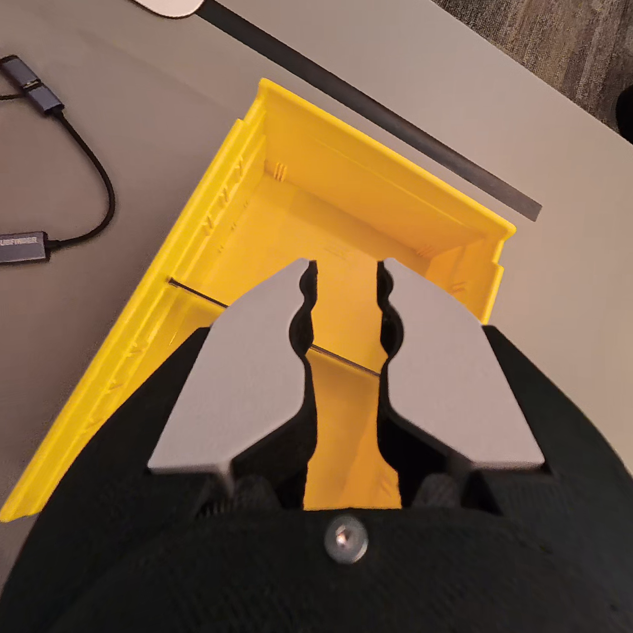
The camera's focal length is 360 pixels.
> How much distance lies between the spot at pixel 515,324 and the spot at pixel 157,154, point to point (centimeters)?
38.3
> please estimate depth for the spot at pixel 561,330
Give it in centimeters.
38.4
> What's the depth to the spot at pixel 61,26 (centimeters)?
30.4
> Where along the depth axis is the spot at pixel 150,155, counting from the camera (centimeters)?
31.4
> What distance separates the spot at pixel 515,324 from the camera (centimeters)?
37.4
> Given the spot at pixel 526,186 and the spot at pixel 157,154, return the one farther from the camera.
spot at pixel 526,186
